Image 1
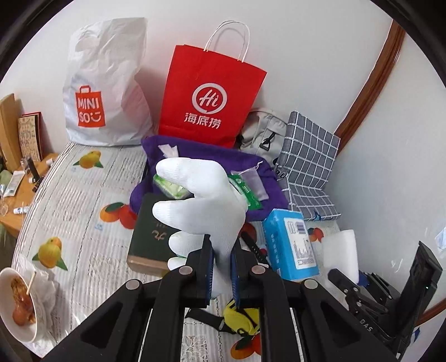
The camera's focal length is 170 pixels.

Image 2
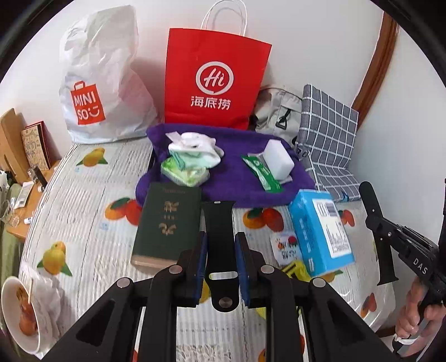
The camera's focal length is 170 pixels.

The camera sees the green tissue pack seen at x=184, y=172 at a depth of 11.4 inches.
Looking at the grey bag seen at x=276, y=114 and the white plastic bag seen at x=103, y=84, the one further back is the grey bag.
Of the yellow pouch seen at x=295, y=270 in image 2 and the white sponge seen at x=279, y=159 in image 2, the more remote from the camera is the white sponge.
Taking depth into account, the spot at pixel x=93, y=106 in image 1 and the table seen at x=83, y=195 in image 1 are 7.4 inches apart.
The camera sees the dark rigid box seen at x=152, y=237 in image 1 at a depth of 8.8 inches.
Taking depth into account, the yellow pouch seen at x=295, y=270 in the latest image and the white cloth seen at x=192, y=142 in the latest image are 12.0 inches apart.
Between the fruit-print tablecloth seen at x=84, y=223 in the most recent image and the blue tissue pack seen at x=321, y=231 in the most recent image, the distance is 15.9 inches.
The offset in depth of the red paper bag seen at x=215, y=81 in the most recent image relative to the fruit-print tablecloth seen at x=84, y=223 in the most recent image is 4.2 inches.
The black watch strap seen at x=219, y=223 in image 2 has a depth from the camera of 5.0 inches.
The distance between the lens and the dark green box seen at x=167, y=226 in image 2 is 7.8 inches.
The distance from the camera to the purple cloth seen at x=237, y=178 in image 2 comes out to 13.9 inches.
